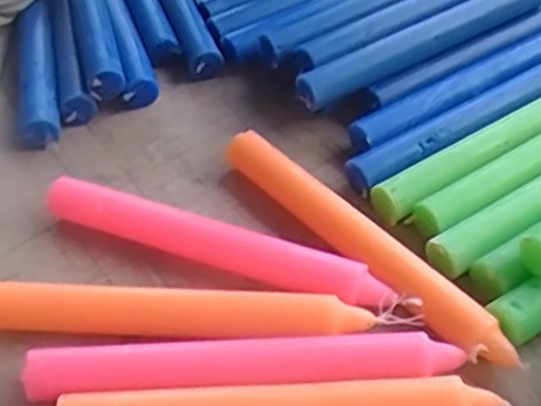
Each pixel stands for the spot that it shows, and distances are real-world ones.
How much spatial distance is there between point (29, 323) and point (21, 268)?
0.04 meters

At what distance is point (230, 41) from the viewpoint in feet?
1.38

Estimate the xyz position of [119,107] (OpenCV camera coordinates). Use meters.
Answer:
(-0.080, -0.051, 0.400)

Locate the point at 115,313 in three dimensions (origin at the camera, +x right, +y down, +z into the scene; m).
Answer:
(-0.064, 0.045, 0.308)

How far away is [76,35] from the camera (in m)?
0.42

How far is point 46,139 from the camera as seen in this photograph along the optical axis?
15.00 inches

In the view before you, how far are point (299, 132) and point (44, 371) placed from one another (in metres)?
0.18

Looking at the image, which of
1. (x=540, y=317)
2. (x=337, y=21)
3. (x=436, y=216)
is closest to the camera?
(x=540, y=317)

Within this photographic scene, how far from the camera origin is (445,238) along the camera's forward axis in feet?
1.06

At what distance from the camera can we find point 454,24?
1.332ft

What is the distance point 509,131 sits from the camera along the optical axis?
0.37 metres

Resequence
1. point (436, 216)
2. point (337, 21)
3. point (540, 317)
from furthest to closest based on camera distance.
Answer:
point (337, 21) → point (436, 216) → point (540, 317)

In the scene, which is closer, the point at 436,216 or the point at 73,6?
the point at 436,216

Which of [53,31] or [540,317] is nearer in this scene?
[540,317]

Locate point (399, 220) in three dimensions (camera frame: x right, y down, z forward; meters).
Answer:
(0.059, 0.008, 0.345)

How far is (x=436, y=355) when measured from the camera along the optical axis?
0.29m

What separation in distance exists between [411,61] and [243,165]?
0.11m

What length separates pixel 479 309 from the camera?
0.29 meters

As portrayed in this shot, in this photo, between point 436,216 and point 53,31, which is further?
point 53,31

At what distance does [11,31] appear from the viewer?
17.21 inches

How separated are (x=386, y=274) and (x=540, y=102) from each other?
140mm

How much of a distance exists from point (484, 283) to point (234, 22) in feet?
0.71

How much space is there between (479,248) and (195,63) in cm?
18.5
